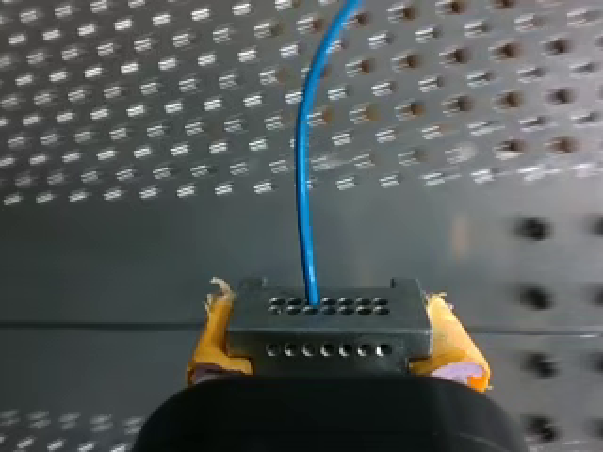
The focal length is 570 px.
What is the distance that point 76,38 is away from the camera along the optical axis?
28.2 cm

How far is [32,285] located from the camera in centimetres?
30.9

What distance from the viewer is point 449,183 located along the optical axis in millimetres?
245

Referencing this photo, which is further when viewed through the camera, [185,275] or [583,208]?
[185,275]

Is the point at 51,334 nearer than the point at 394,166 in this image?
No

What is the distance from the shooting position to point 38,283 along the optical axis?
308 millimetres

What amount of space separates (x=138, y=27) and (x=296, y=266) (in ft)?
0.442

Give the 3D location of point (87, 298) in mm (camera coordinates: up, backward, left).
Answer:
(-38, -302, 112)

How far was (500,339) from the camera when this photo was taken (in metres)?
0.248

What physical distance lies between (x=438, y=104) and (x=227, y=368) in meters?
0.167

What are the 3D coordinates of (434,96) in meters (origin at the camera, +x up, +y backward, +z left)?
(0.055, -0.242, -0.057)

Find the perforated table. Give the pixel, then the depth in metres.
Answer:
(59, 255), 0.302 metres

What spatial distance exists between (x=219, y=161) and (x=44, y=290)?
0.124m

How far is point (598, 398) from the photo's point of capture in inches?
9.46

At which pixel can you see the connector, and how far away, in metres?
(330, 319), 0.119 metres

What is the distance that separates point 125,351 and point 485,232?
0.629 ft

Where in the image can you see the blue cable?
[304,170]

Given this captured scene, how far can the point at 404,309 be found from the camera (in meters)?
0.122

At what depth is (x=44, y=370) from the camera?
31.5 centimetres

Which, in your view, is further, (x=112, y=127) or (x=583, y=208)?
(x=112, y=127)
